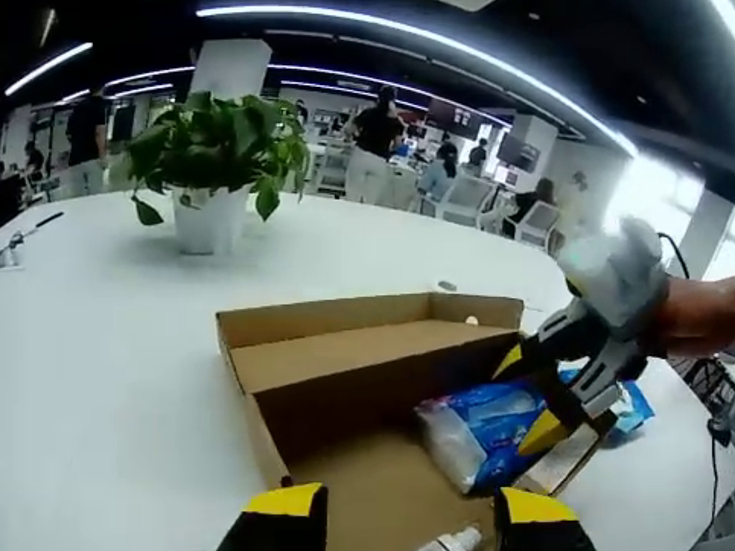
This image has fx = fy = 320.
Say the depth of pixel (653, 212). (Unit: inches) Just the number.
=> 128.9
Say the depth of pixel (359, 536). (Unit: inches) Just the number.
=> 6.8
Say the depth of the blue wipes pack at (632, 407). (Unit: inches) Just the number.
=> 12.6
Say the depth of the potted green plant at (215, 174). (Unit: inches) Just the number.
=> 17.4
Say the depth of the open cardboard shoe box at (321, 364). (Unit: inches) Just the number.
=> 9.3
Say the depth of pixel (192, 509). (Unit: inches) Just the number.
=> 6.6
